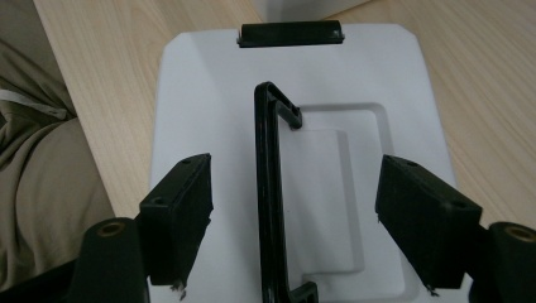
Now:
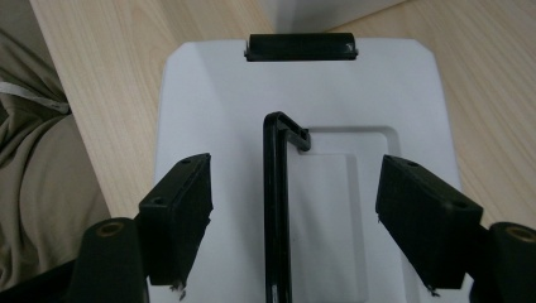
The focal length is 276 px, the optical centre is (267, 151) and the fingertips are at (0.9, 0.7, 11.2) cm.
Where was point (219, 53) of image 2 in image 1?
[213, 42]
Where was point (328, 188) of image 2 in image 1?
[320, 163]
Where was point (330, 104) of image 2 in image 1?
[320, 84]
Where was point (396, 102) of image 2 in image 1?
[382, 81]
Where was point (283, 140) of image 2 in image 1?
[274, 110]
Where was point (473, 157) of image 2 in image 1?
[462, 135]
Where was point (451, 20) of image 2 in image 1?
[432, 9]
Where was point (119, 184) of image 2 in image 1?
[121, 178]
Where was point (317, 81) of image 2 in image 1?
[307, 64]
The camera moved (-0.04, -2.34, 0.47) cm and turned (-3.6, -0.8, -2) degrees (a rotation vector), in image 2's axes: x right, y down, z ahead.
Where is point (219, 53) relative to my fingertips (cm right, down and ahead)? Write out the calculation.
In image 1: (213, 42)
Lens distortion: small
Without the rotation = (213, 42) rotated by (3.6, 0.8, 2) degrees = (220, 20)
Parallax in y = 20 - 53 = -33 px
Pixels from centre = 20 - 151 = -131 px
Depth = (focal length * move down - pixels from centre * move ahead) / parallax = (276 * (-2.34) - (-131) * 0.47) / (-33) = (-645.84 - (-61.57)) / (-33) = -584.27 / (-33) = 17.7 cm
Right of the camera = (x - centre x) * depth / focal length = (219 - 267) * 17.7 / 276 = -3.1 cm
Down from the camera = (y - centre y) * depth / focal length = (53 - 151) * 17.7 / 276 = -6.3 cm
Offset = (right, down, depth) - fingertips = (-3.1, -6.3, 17.7) - (0.9, 0.7, 11.2) = (-4.0, -7.0, 6.5) cm
If I closed now, would that point be between the fingertips? no
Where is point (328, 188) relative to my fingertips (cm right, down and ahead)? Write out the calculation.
In image 1: (320, 163)
Lens distortion: small
Without the rotation = (320, 163) rotated by (3.6, 0.8, 2) degrees = (324, 148)
Parallax in y = 148 - 188 = -40 px
Pixels from centre = 148 - 151 = -3 px
Depth = (focal length * move down - pixels from centre * move ahead) / parallax = (276 * (-2.34) - (-3) * 0.47) / (-40) = (-645.84 - (-1.41)) / (-40) = -644.43 / (-40) = 16.1 cm
Right of the camera = (x - centre x) * depth / focal length = (328 - 267) * 16.1 / 276 = 3.6 cm
Down from the camera = (y - centre y) * depth / focal length = (188 - 151) * 16.1 / 276 = 2.2 cm
Offset = (right, down, depth) - fingertips = (3.6, 2.2, 16.1) - (0.9, 0.7, 11.2) = (2.7, 1.5, 4.9) cm
If I closed now, would that point be between the fingertips? no
